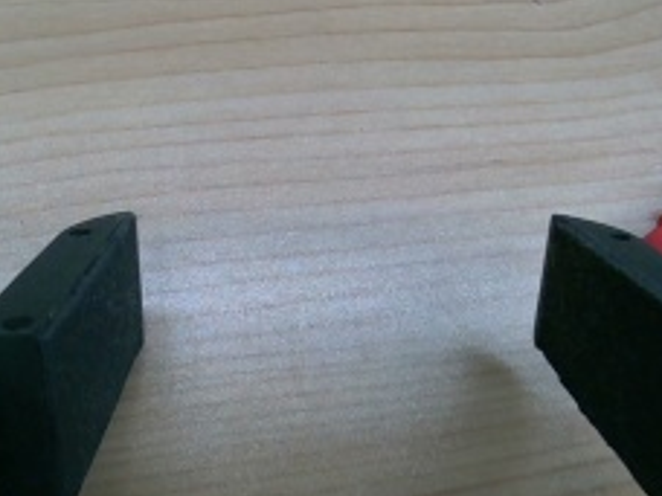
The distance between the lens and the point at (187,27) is 0.140 m.
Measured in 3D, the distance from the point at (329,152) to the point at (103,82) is 0.050 m.
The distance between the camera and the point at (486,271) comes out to 0.122 m.
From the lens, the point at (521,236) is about 0.127 m away.
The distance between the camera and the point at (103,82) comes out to 0.129 m.
